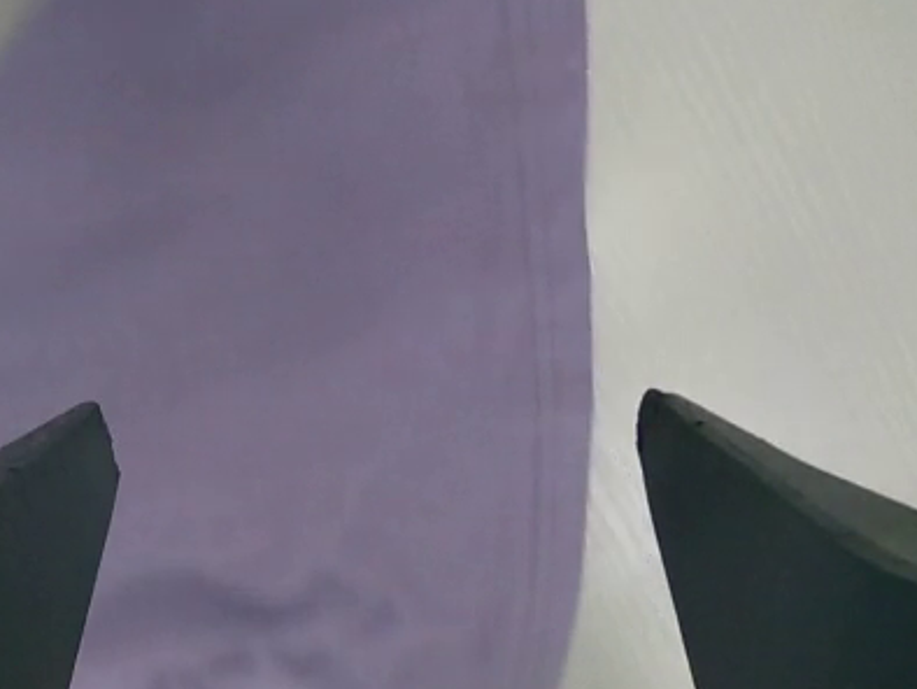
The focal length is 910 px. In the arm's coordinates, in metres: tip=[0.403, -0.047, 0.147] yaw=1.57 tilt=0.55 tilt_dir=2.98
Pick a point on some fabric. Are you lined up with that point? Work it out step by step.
Fabric: pixel (254, 201)
Going straight down, the gripper lands at: (337, 214)
Offset right in the image ~ -0.025 m
Offset up in the image ~ 0.005 m
Image right, in the arm's axes = (cos(yaw), sin(yaw)) = (cos(1.57), sin(1.57)) = (0.001, 1.000)
Image up, in the arm's axes = (-sin(yaw), cos(yaw)) = (-1.000, 0.001)
Move = offset right * image right + offset up * image up = -0.025 * (0.001, 1.000) + 0.005 * (-1.000, 0.001) = (-0.005, -0.025) m
Target = tip + move = (0.403, -0.047) + (-0.005, -0.025) = (0.398, -0.072) m
Length of the move = sqrt((-0.005)**2 + (-0.025)**2) = 0.025 m
Lined up (within 0.02 m)? 0.025 >= 0.02, so no
